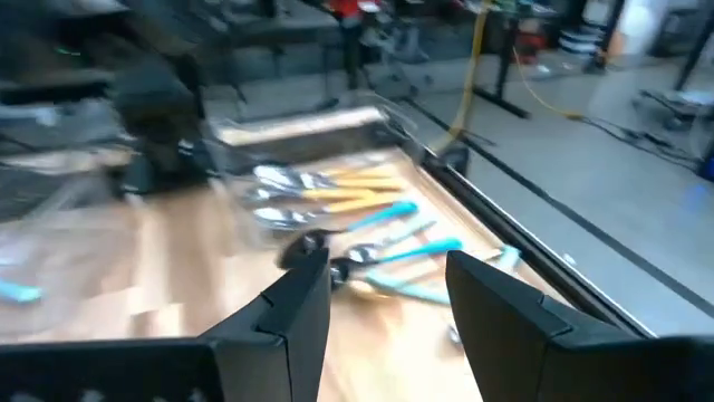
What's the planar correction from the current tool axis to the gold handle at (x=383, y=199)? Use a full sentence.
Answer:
Move the gripper 0.6 inches to the right and 4.6 inches down.
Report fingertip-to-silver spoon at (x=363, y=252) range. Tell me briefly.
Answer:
My estimate: 11.7 inches.
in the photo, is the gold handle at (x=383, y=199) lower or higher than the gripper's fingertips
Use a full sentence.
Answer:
The gold handle at (x=383, y=199) is higher in the photo.
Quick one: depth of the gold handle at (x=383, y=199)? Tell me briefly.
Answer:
It's about 19.4 inches away.
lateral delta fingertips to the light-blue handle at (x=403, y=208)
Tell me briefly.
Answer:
For the light-blue handle at (x=403, y=208): 1.6 inches to the right.
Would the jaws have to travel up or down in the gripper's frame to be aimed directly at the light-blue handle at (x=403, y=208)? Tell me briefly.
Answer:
Move down.
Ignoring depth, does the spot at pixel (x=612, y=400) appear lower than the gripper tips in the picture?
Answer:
Yes.
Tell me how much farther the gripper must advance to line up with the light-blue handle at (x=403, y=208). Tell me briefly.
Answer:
Approx. 13.6 inches.
